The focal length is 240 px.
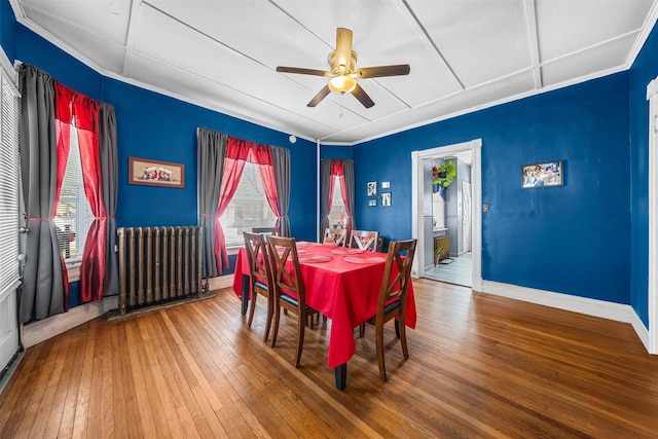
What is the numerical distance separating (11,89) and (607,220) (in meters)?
5.72

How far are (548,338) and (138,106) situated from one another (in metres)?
5.14

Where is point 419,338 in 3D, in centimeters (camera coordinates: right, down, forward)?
(86, 113, 227)

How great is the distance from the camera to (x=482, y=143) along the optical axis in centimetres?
357

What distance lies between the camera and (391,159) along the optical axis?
4719 millimetres

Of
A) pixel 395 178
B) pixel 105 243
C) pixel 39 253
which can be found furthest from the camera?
pixel 395 178

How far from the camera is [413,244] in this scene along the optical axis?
1813 mm

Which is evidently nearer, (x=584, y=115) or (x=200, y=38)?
(x=200, y=38)

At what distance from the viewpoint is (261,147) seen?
414 cm

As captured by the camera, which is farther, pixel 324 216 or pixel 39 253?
pixel 324 216

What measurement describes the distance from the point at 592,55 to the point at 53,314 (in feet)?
18.7

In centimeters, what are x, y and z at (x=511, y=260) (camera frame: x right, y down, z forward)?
(256, 58, 335)

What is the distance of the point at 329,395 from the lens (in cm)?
156

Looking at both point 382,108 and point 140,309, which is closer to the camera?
point 140,309

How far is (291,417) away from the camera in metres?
1.39

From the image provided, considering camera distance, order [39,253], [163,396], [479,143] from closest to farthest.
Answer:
[163,396], [39,253], [479,143]

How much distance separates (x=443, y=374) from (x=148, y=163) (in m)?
3.86

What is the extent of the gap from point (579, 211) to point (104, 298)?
566 centimetres

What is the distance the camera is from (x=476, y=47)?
2.29m

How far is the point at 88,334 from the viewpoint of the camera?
2287mm

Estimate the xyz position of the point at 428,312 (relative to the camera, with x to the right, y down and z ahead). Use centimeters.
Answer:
(120, 112, 289)

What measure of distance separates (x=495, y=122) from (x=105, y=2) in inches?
175

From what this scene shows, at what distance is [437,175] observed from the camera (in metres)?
5.79
